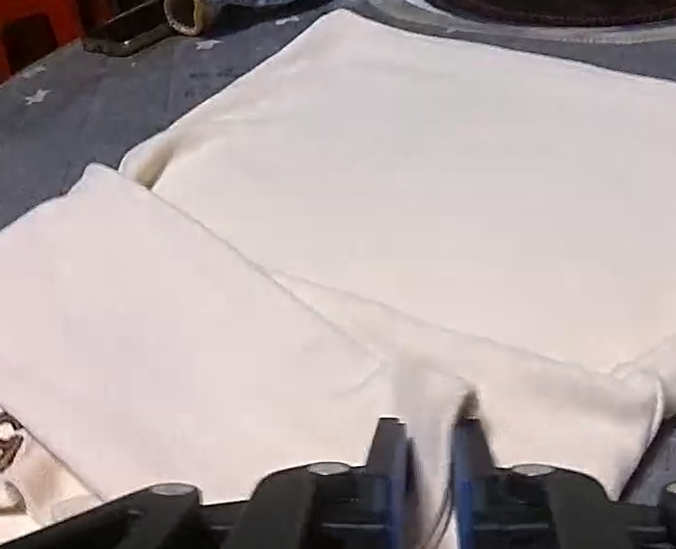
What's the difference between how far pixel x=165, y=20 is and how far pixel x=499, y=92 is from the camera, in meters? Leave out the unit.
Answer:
0.175
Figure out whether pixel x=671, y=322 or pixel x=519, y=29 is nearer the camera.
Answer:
pixel x=671, y=322
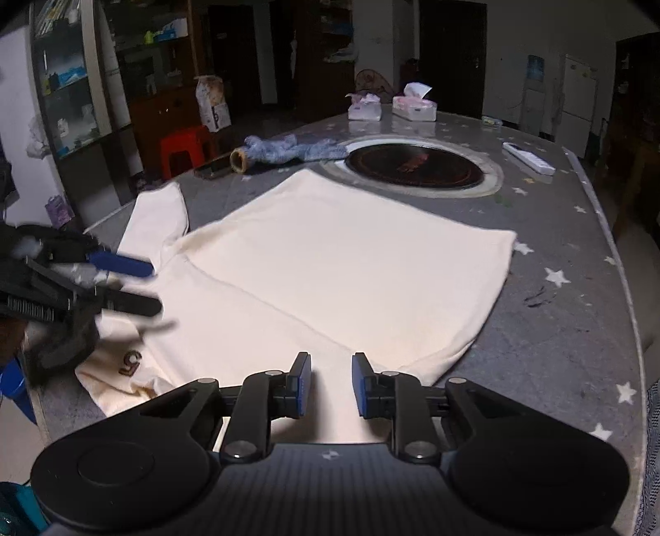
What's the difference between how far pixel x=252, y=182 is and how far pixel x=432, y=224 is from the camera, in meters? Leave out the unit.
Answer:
0.124
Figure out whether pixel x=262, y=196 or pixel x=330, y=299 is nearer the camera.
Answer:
pixel x=330, y=299
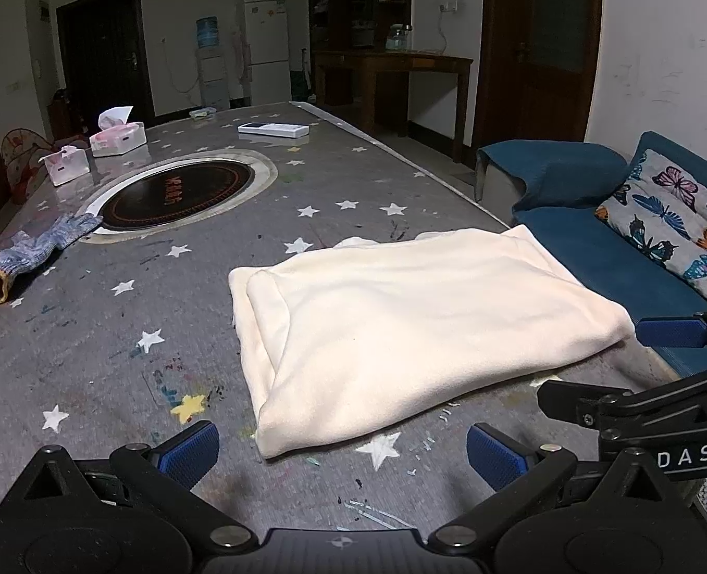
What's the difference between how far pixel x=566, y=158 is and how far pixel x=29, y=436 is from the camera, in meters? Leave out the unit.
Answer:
0.941
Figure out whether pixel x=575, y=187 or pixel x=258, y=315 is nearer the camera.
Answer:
pixel x=258, y=315
